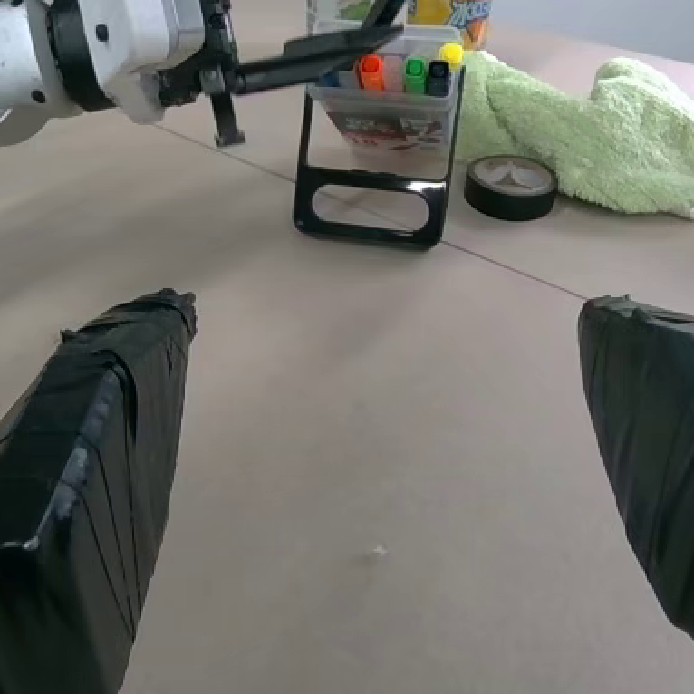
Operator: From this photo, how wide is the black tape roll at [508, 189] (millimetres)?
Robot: 48 millimetres
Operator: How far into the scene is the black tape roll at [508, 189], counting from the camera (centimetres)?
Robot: 37 centimetres
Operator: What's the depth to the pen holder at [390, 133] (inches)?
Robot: 15 inches
